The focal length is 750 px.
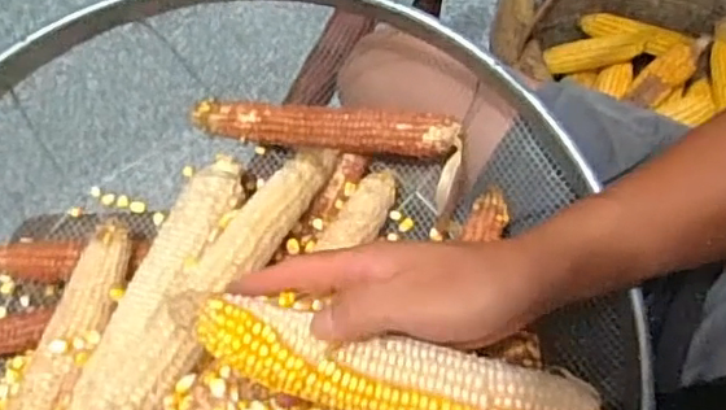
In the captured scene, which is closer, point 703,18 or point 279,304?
point 279,304

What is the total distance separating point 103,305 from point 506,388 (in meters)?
0.28

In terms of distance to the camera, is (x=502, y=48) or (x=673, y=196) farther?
(x=502, y=48)

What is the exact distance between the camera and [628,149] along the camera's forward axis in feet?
1.73

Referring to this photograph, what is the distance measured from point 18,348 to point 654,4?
82.0 cm

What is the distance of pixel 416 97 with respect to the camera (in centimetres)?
59.8

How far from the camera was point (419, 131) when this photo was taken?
0.53m

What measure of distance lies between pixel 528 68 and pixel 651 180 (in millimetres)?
329

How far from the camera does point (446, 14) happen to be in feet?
3.43

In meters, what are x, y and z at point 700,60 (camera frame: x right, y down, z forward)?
(0.428, -0.183, 0.911)

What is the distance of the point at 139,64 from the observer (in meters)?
1.06

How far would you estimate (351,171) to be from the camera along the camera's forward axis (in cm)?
55.9

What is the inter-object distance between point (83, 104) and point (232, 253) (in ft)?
2.12

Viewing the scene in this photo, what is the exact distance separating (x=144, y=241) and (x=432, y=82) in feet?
0.81

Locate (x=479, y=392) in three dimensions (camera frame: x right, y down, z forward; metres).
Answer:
(0.061, 0.099, 0.395)

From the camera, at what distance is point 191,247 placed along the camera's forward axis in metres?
0.51

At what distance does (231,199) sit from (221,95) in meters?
0.55

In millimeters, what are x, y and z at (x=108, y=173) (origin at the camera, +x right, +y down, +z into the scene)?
(-332, -43, 1006)

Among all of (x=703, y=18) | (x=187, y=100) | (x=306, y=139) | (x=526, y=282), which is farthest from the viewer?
(x=187, y=100)

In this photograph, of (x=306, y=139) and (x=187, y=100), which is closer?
(x=306, y=139)

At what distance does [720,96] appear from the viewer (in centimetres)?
88.4

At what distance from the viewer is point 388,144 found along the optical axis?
535 millimetres

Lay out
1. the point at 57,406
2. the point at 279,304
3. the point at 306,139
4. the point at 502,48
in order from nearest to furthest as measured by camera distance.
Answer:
1. the point at 279,304
2. the point at 57,406
3. the point at 306,139
4. the point at 502,48
